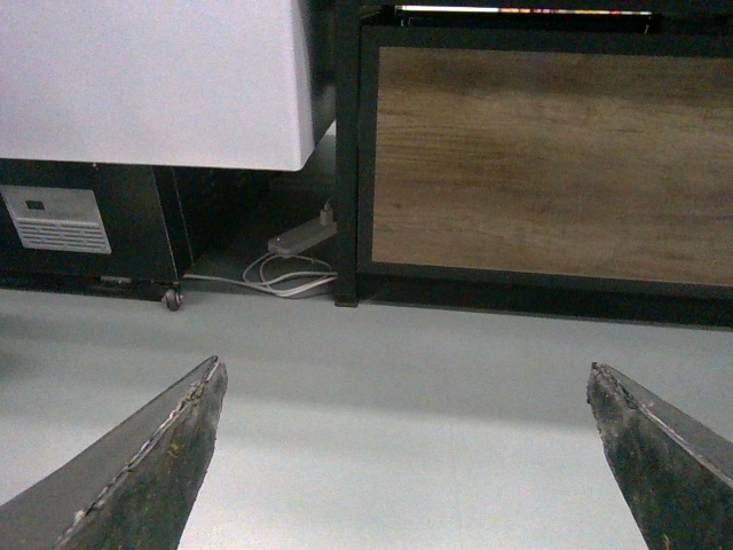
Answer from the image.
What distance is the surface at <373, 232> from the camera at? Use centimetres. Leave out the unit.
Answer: 90.6
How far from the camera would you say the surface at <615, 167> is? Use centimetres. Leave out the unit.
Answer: 79.6
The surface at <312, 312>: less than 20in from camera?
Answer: no
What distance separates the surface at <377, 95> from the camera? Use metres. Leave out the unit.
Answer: 0.773
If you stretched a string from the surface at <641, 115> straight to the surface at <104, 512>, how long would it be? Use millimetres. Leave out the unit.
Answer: 892
